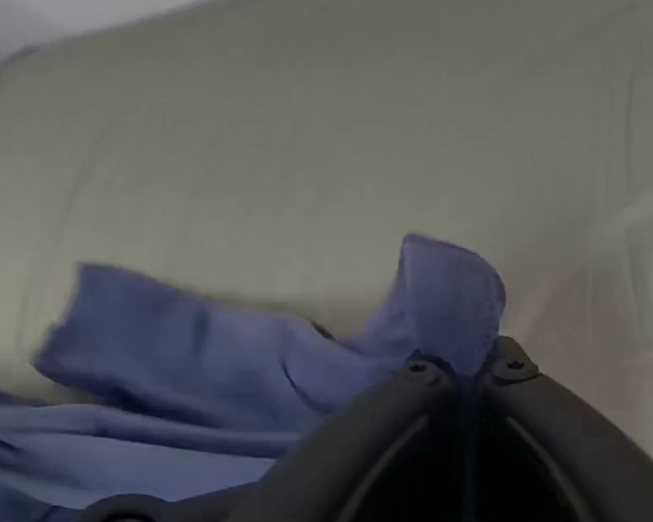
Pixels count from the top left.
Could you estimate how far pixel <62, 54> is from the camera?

Somewhere near 100.9cm.

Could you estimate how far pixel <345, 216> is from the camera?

Somewhere near 44.2cm.

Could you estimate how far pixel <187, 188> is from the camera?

Somewhere near 54.1cm.

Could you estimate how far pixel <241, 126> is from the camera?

Somewhere near 57.6cm.

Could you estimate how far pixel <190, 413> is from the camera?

Somewhere near 36.4cm.

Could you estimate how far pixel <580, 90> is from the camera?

Somewhere near 42.2cm.

